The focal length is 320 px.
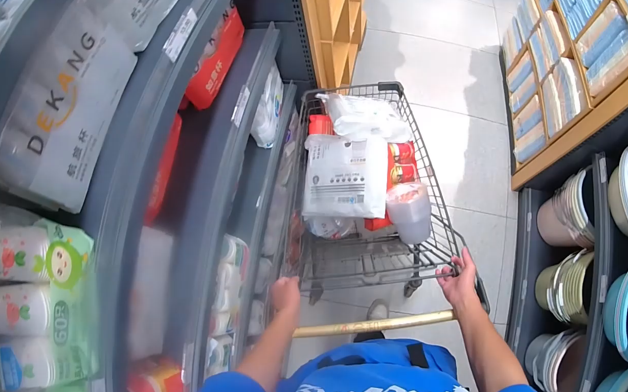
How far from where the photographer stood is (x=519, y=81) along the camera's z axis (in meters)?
1.577

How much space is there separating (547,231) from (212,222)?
1.532 metres

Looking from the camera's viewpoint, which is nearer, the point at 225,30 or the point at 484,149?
the point at 225,30

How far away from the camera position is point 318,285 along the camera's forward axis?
157.7 centimetres

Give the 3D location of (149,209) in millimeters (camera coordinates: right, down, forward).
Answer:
(-406, 26, 701)

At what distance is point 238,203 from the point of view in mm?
1048

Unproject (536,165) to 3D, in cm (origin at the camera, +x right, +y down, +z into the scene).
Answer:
(114.6, -18.6, 134.1)

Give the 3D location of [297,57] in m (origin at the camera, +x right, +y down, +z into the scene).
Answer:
(-0.065, -0.476, 1.007)

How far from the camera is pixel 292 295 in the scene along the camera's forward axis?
698 mm

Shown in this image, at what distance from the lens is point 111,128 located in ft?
1.483

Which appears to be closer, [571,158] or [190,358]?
[190,358]

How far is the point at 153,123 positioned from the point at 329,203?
2.174 ft

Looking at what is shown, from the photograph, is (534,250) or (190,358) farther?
(534,250)

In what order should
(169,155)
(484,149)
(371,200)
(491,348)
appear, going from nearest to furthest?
(491,348), (169,155), (371,200), (484,149)

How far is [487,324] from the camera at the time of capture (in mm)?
503

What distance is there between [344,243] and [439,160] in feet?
2.932

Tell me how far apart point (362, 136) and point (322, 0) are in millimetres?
460

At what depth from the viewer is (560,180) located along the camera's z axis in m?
1.204

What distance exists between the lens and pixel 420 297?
4.908ft

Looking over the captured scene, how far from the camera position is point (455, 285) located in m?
0.643

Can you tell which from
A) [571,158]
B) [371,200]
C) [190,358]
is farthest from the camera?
[571,158]

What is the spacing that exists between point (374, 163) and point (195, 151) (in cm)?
51.6

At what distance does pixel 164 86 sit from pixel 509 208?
72.48 inches
